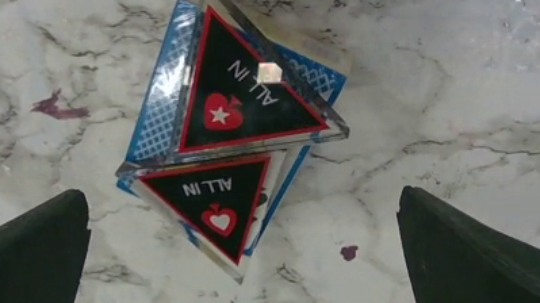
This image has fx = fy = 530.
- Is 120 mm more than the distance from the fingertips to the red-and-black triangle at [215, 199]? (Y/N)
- Y
